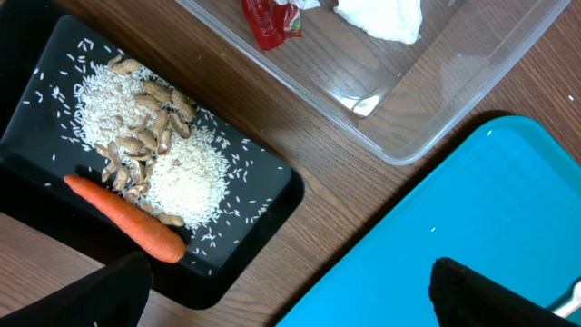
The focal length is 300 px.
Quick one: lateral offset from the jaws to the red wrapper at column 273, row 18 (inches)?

That's 0.5 in to the left.

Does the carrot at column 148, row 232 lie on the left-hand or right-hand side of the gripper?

Left for the carrot at column 148, row 232.

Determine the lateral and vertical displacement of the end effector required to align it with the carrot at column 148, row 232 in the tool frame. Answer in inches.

To line the gripper up with the carrot at column 148, row 232 in its own frame, it should move 5.6 in to the left and 4.6 in down.

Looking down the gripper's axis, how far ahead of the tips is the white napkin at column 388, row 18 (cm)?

About 20.6 cm along the axis.

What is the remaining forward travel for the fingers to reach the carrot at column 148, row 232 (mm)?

162 mm or so.

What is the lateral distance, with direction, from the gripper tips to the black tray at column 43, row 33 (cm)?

About 21.0 cm to the left.

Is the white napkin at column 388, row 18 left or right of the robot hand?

I'd say right.

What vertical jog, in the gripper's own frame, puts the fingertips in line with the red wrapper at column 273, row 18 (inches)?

For the arm to point straight at the red wrapper at column 273, row 18, its up/down shift in the gripper's own frame is 2.9 in up.

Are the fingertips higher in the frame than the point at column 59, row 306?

Yes.

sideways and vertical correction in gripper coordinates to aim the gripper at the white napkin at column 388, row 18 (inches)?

The gripper should go 3.2 in to the right and 2.9 in up.

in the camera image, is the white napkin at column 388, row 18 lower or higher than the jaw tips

The white napkin at column 388, row 18 is higher in the camera image.

